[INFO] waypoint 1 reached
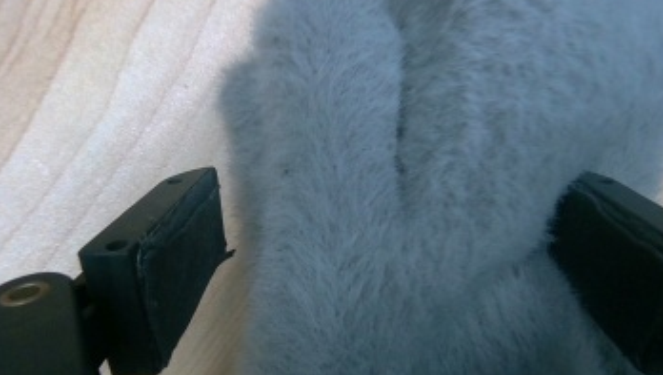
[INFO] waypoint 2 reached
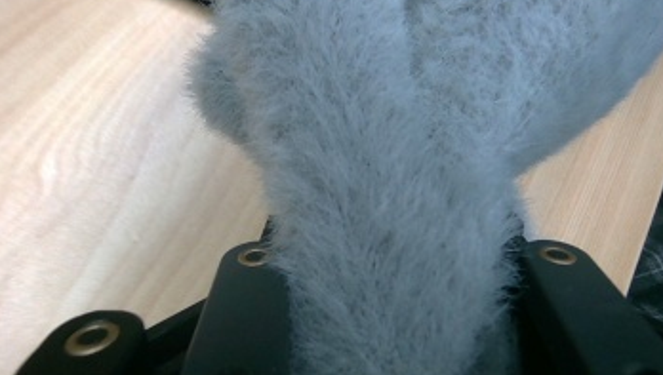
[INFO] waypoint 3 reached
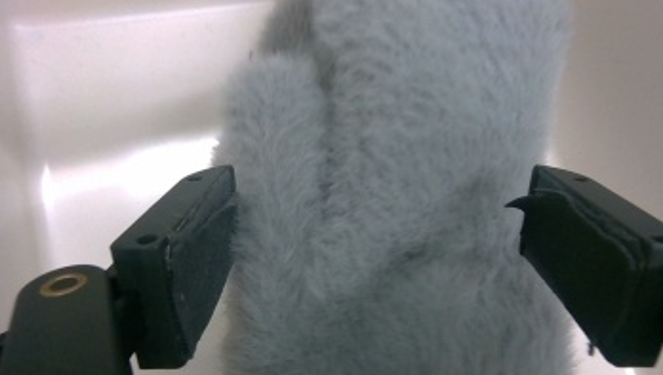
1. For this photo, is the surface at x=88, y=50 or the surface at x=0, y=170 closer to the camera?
surface at x=0, y=170
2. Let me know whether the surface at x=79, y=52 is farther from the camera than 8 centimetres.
Yep.
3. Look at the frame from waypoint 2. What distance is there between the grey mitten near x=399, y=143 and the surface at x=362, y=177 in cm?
0.9
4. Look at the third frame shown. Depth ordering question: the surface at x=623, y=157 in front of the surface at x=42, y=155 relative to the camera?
Nope.
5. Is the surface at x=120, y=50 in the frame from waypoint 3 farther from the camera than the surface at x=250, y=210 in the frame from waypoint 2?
Nope.
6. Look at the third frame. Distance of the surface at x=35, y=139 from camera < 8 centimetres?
Nope.
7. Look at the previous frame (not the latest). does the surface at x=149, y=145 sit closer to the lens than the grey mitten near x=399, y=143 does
Nope.
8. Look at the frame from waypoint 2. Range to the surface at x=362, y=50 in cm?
7.3
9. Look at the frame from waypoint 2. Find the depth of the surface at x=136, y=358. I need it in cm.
6.1
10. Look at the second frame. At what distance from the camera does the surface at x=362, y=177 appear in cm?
7.1
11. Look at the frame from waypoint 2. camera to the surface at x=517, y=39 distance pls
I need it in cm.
7.7
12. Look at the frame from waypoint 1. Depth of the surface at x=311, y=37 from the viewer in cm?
12.1
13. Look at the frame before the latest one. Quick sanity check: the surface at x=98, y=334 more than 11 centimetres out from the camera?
Nope.
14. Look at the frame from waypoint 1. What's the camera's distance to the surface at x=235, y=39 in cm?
13.0
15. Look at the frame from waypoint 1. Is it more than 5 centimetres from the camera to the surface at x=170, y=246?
Yep.
